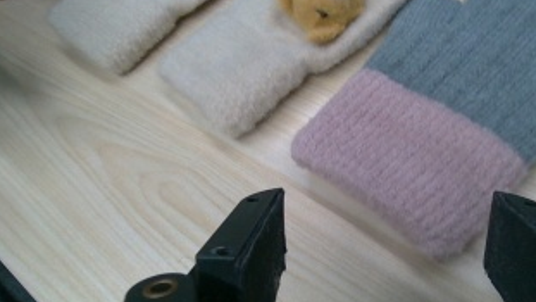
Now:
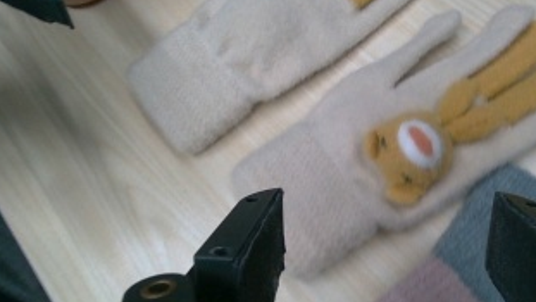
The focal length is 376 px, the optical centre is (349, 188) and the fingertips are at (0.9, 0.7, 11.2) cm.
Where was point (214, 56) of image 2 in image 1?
out of view
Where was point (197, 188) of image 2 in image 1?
[128, 100]
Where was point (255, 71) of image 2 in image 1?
out of view
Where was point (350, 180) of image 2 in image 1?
[272, 39]
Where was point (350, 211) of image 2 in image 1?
[275, 57]
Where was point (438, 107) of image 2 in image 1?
out of view
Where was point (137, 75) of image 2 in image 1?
[55, 13]
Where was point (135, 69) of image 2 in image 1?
[53, 11]
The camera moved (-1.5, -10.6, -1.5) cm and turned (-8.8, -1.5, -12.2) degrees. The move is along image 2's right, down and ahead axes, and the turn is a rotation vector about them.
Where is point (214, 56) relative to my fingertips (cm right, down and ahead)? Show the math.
Same point in image 1: out of view, so can't triangulate
Depth ~ 22.2 cm
Right of the camera = (x - centre x) * depth / focal length = (214 - 349) * 22.2 / 376 = -8.0 cm
Down from the camera = (y - centre y) * depth / focal length = (56 - 188) * 22.2 / 376 = -7.8 cm
Offset = (right, down, depth) - fingertips = (-8.0, -7.8, 22.2) - (0.9, 0.7, 11.2) = (-8.9, -8.5, 11.0) cm
Is that point where the fingertips would close? no
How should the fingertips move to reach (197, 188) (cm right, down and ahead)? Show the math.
Same point in image 1: (128, 100)
Lens distortion: small
Corrected for the turn = (128, 100) rotated by (8.8, 1.5, 12.2) degrees = (159, -8)
Parallax in y = -8 - 188 = -196 px
Pixels from centre = -8 - 188 = -196 px
Depth = (focal length * move down - pixels from centre * move ahead) / parallax = (376 * (-10.6) - (-196) * (-1.5)) / (-196) = (-3985.6 - 294) / (-196) = -4279.6 / (-196) = 21.8 cm
Right of the camera = (x - centre x) * depth / focal length = (197 - 349) * 21.8 / 376 = -8.8 cm
Down from the camera = (y - centre y) * depth / focal length = (188 - 188) * 21.8 / 376 = 0.0 cm
Offset = (right, down, depth) - fingertips = (-8.8, 0.0, 21.8) - (0.9, 0.7, 11.2) = (-9.7, -0.7, 10.6) cm
Is that point where the fingertips would close? no
